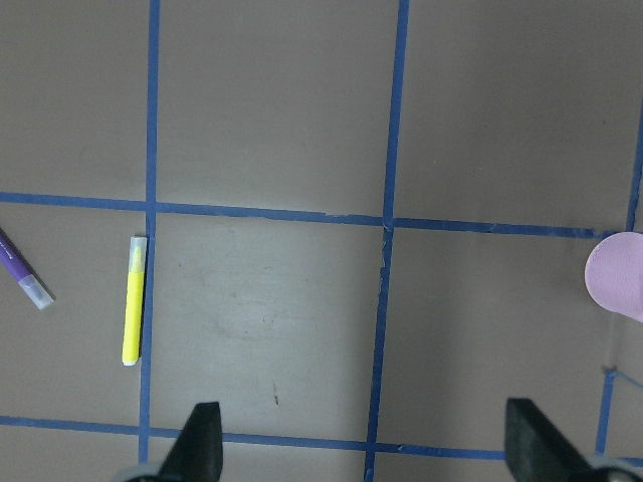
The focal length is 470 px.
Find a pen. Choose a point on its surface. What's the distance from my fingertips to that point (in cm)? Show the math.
Where the fingertips would meet: at (360, 409), depth ≈ 16.0 cm
Pen: at (139, 241), depth ≈ 46.9 cm
Ahead = object depth − fingertip depth = 46.9 − 16.0 = 30.9 cm
Right of the fingertips ≈ -19.9 cm
Down from the fingertips ≈ -5.9 cm
Distance = √(ahead² + right² + down²) = √(30.9² + (-19.9)² + (-5.9)²) = 37.2 cm
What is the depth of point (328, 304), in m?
0.479
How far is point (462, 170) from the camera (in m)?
0.463
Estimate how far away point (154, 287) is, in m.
0.480
